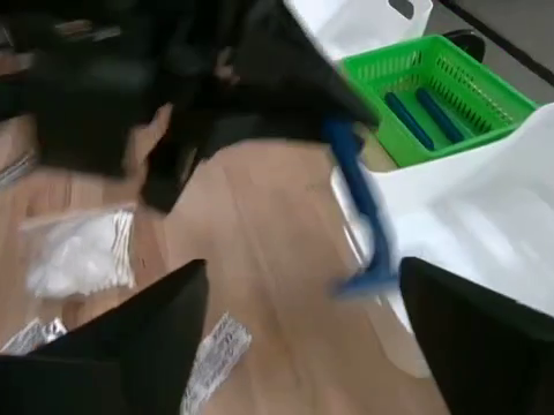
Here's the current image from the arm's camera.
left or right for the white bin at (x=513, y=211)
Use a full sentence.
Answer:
Compared with the jaws, the white bin at (x=513, y=211) is off to the right.
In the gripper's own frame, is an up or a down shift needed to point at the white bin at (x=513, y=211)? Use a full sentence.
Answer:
For pointing at the white bin at (x=513, y=211), the required vertical shift in the gripper's own frame is down.
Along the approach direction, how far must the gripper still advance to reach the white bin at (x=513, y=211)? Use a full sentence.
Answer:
In the pointing direction, the distance still to close between the jaws and the white bin at (x=513, y=211) is 18.9 centimetres.
